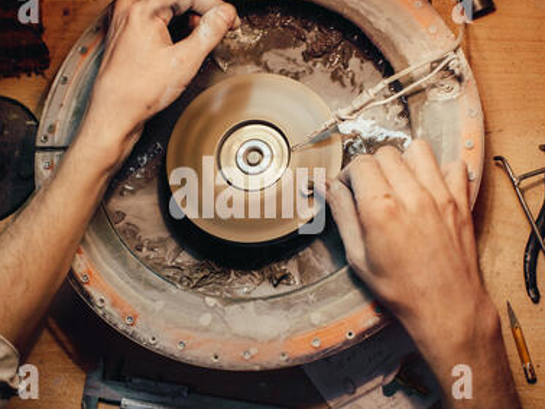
Q1. How long is it, the wooden-handled tool seen at <521, 346> (cm)? Roughly is fine.
A1. 8

